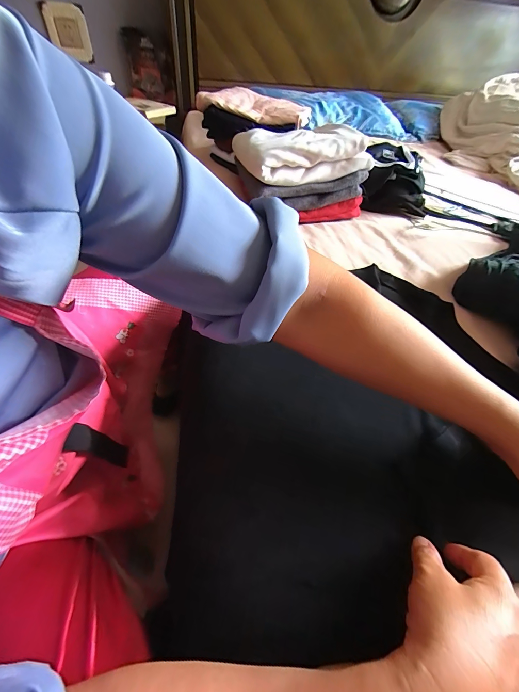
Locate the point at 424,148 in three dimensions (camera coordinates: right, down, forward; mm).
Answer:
(702, -848, 1250)

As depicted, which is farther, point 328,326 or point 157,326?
point 157,326

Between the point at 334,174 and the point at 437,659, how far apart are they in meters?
0.745

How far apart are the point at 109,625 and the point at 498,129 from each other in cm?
174.8

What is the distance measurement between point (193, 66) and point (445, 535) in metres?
1.880

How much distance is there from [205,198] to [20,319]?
0.146m

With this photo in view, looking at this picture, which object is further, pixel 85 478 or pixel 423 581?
pixel 85 478

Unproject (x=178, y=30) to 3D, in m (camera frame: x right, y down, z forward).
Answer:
(-0.351, -1.374, 1.245)

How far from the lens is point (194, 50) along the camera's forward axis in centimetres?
130.5

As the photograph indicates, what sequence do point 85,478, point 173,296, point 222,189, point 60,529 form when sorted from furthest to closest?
point 85,478 → point 60,529 → point 173,296 → point 222,189

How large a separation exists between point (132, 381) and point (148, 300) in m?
0.167

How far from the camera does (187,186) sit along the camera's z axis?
17.2cm

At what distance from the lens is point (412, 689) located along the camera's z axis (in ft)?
0.518

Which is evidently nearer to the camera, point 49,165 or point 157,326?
point 49,165

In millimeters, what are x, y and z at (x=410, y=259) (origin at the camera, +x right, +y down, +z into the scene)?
(310, -179, 610)

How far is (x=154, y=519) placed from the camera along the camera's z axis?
526 mm

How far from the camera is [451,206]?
2.723 feet

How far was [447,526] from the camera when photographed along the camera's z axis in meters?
0.276

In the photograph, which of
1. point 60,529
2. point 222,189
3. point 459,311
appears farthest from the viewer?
point 459,311

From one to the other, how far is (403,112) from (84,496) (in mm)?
1956

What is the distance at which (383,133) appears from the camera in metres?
1.320

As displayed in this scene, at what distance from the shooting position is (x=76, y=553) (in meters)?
0.321

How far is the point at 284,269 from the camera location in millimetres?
195
